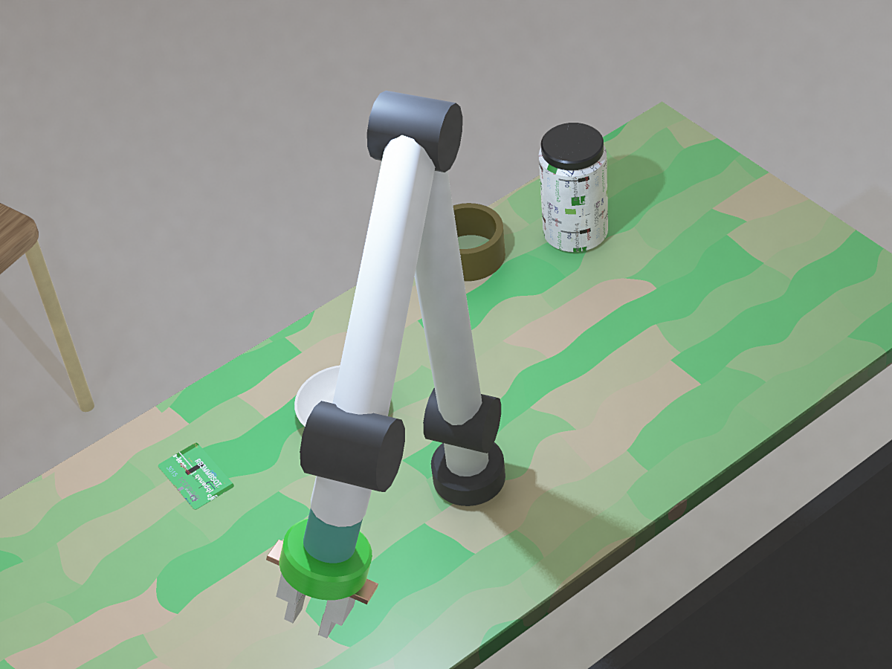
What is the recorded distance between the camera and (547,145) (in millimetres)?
2121

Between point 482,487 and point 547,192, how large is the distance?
1.387 feet

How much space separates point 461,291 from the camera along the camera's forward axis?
171.4cm

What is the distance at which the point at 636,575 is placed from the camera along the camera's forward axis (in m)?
2.921

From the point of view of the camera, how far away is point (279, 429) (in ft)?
6.702

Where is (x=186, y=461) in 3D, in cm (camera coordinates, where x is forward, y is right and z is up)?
(201.9, -30.2, -14.7)

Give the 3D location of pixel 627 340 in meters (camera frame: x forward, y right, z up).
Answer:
(2.096, 0.219, -0.007)

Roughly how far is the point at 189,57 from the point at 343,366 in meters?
2.698

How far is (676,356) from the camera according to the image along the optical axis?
2071mm

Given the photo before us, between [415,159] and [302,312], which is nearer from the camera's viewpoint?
[415,159]

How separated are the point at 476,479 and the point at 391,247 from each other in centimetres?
50.1

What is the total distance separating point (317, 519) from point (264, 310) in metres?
1.988

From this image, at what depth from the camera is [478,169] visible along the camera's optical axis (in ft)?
12.024

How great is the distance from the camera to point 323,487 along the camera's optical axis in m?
1.443

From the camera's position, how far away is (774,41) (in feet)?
12.741

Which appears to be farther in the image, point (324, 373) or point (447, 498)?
point (324, 373)

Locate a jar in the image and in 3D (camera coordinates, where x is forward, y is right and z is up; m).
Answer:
[574,186], at (2.120, 0.156, 0.180)

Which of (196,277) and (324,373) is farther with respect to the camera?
(196,277)
